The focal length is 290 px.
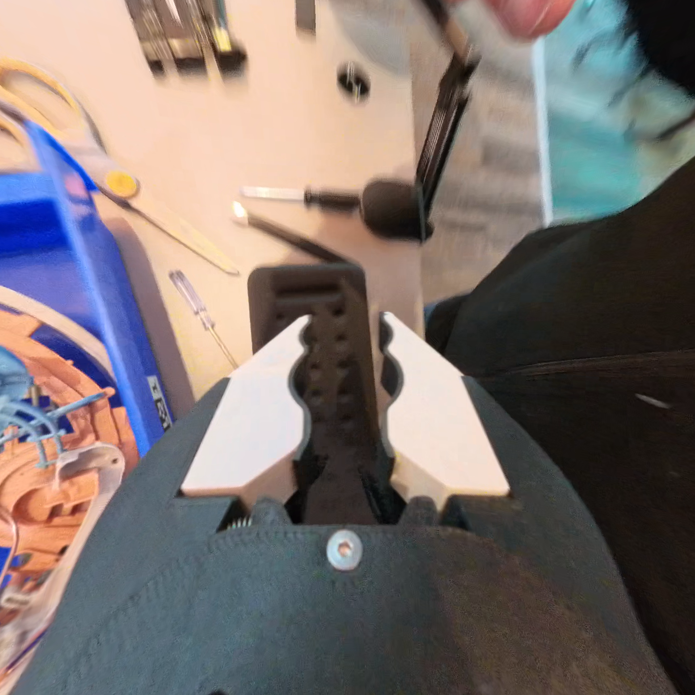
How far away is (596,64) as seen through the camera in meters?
1.949

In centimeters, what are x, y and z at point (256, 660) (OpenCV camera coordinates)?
(-1.2, 4.1, 3.8)

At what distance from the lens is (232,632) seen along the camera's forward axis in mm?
41

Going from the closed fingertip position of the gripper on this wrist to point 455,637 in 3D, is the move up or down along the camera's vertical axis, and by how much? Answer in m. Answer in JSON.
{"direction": "down", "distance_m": 0.055}

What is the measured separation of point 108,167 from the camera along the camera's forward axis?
0.210 m

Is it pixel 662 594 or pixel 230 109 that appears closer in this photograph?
pixel 662 594

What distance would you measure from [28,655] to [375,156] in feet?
1.333

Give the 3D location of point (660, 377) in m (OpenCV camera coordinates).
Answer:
(0.139, 0.013, 0.129)

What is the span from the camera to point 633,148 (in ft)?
6.628

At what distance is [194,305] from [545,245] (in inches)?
11.65

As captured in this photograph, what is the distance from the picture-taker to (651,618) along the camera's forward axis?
0.413 ft

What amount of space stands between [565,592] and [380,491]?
0.214 meters

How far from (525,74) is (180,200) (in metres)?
2.454

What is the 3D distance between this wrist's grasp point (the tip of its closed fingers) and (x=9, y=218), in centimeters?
21.1

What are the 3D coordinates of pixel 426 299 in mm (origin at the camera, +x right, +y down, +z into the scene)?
(391, -234, 1435)

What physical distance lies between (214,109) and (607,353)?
1.096 feet

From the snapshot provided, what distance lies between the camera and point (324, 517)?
0.762ft

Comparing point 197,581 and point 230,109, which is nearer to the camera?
point 197,581

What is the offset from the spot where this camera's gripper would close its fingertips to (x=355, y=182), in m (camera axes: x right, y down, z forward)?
(0.007, -0.145, 0.131)

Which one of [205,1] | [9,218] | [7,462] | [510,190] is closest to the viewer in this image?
[7,462]

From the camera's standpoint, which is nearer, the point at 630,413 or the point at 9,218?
the point at 630,413

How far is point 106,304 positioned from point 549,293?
254 millimetres

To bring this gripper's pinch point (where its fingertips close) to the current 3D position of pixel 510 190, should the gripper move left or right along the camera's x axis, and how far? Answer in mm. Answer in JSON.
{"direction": "right", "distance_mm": 923}

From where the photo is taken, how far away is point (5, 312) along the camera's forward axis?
0.495 ft

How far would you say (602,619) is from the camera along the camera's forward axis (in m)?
0.045

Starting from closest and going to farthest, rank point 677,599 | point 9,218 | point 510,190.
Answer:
point 677,599
point 9,218
point 510,190

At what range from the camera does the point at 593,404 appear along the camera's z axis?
5.94 inches
